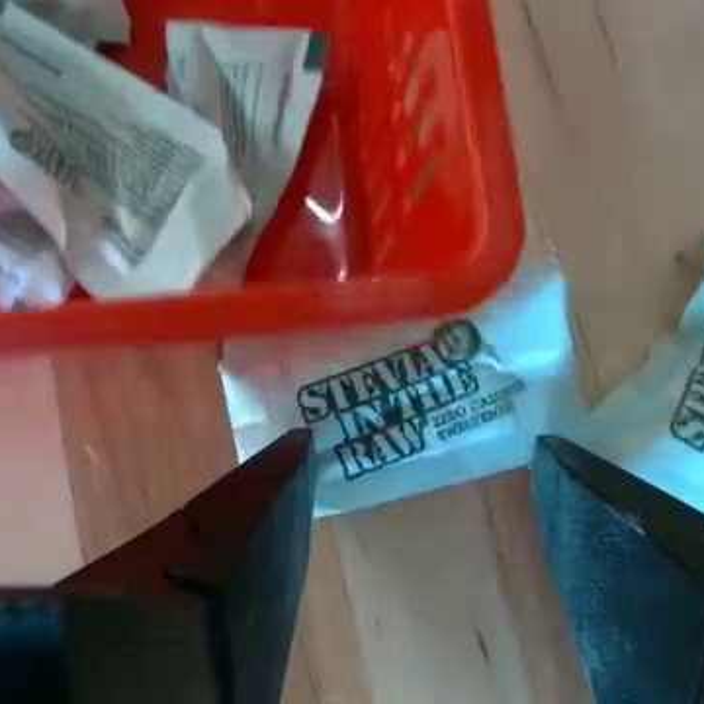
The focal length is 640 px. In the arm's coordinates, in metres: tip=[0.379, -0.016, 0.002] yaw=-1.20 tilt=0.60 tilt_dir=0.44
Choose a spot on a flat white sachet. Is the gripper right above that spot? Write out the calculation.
Flat white sachet: pixel (401, 394)
Going straight down, the gripper lands at: (434, 468)
Offset right in the picture ≈ -0.006 m
Offset up in the picture ≈ 0.013 m
Picture right, in the arm's axes = (cos(yaw), sin(yaw)) = (cos(-1.20), sin(-1.20)) = (0.362, -0.932)
Picture up, in the arm's axes = (-sin(yaw), cos(yaw)) = (0.932, 0.362)
Move = offset right · picture right + offset up · picture up = -0.006 · (0.362, -0.932) + 0.013 · (0.932, 0.362) = (0.010, 0.010) m
Goal = tip + move = (0.379, -0.016) + (0.010, 0.010) = (0.389, -0.006) m
Length of the move = √(0.010² + 0.010²) = 0.014 m
Lined up (within 0.02 m)? 0.014 < 0.02, so yes
